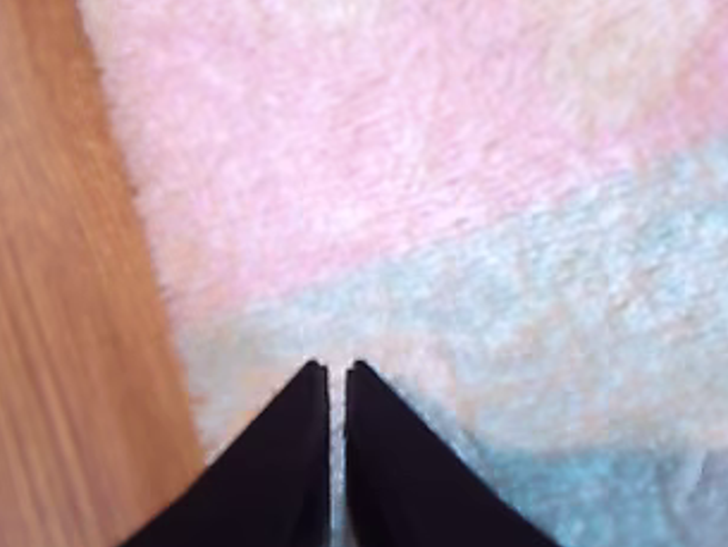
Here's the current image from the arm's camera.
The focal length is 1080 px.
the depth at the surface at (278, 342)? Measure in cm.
16.2

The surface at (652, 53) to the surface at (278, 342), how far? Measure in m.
0.071

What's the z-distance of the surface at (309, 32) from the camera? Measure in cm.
16.4

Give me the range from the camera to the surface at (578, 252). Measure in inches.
6.3

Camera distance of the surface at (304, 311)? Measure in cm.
16.2

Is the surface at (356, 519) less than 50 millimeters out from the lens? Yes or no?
No

